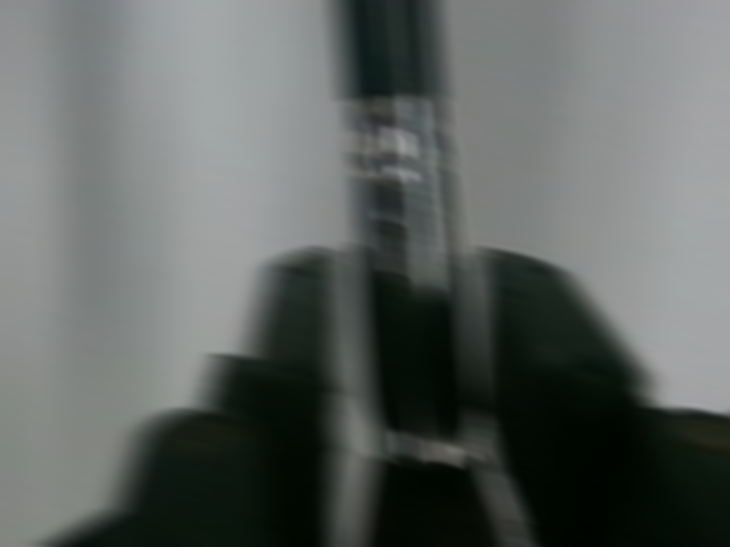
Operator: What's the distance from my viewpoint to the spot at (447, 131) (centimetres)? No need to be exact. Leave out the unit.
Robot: 19
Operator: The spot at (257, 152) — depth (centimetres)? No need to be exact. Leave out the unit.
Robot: 18
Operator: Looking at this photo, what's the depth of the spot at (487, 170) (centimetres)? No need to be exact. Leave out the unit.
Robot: 19
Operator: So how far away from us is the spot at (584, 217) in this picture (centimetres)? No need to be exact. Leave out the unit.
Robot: 20
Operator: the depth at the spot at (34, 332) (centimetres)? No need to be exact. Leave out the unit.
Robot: 17
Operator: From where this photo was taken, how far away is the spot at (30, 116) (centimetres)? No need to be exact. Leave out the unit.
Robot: 16
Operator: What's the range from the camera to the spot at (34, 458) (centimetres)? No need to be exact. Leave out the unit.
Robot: 18
